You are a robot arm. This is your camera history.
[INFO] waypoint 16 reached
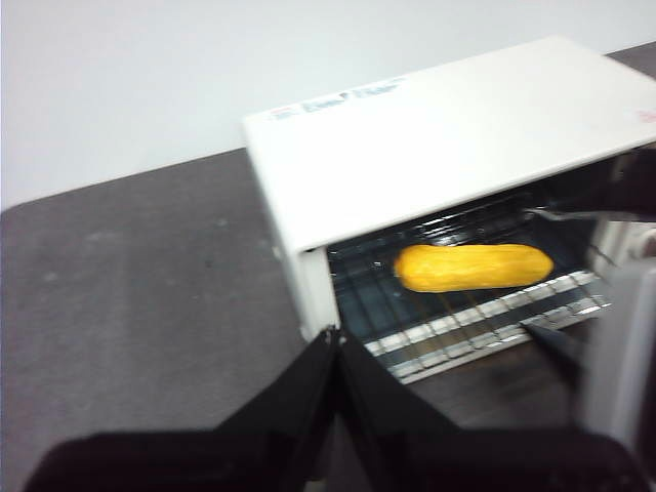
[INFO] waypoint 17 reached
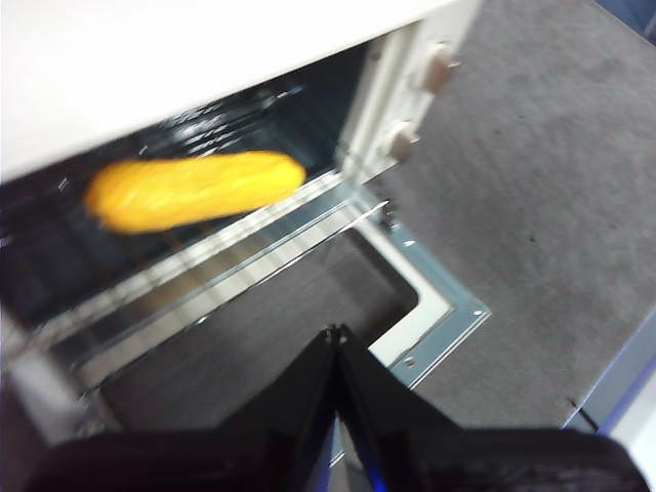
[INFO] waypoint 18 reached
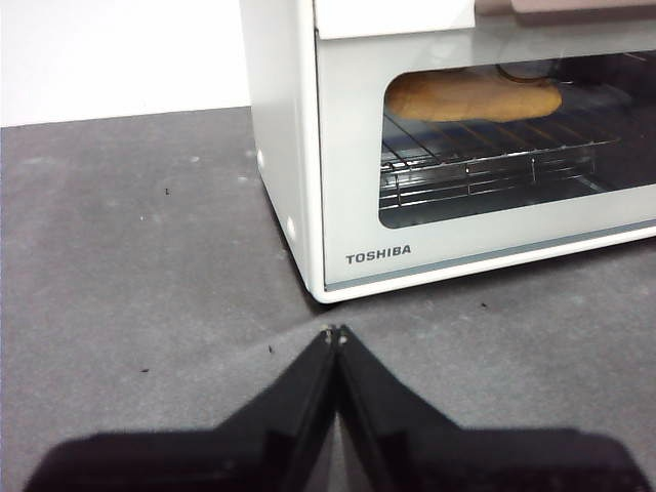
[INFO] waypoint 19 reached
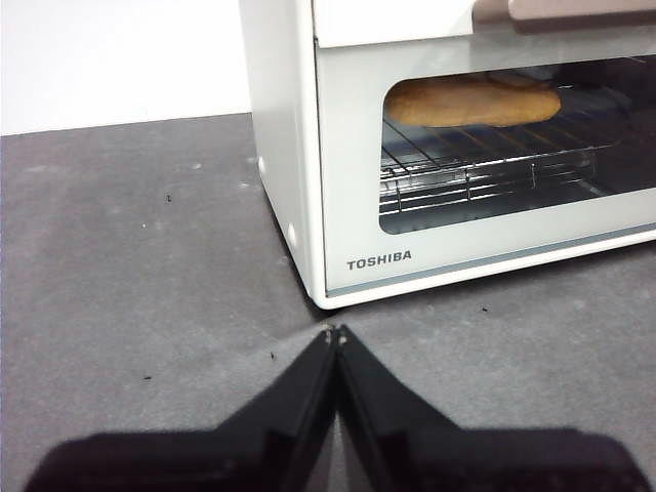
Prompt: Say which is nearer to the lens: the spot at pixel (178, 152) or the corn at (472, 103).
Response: The corn at (472, 103).

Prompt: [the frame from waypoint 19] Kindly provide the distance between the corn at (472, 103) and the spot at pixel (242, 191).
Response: Approximately 24.2 centimetres.

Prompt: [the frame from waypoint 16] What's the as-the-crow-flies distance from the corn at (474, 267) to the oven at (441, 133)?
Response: Approximately 11.4 centimetres.

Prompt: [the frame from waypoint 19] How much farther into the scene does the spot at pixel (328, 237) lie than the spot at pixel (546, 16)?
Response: Approximately 6.1 centimetres.

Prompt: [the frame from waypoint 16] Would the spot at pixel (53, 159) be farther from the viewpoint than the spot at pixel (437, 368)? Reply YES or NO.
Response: YES.

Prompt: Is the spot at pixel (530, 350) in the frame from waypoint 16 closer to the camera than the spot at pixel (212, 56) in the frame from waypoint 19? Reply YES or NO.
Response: YES.

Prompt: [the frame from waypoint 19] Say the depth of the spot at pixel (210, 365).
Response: Approximately 27.8 centimetres.

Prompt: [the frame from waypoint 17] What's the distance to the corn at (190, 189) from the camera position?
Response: Approximately 27.5 centimetres.

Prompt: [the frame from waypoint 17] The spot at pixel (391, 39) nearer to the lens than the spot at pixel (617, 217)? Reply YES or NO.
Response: YES.

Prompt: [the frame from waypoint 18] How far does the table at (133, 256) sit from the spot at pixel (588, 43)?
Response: Approximately 33.4 centimetres.

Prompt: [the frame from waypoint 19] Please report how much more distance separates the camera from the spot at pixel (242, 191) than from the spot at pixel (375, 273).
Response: Approximately 19.8 centimetres.

